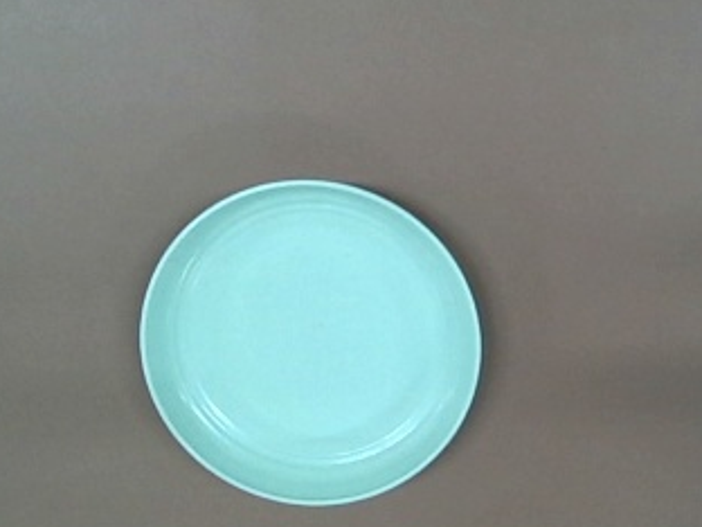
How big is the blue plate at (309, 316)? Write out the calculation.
Physical size ~ 19.9 cm
Opposite edges: (140, 342), (480, 342)
Size in pixels = 480 - 140 = 340 px
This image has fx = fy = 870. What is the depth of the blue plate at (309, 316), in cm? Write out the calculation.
Distance = focal length * physical size / size in pixels = 870 * 19.9 / 340 = 50.9 cm
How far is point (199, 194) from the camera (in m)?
0.513
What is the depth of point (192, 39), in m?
0.493
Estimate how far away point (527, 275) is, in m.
0.519
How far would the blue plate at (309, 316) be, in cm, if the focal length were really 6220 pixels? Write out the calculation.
Distance = focal length * physical size / size in pixels = 6220 * 19.9 / 340 = 364.1 cm
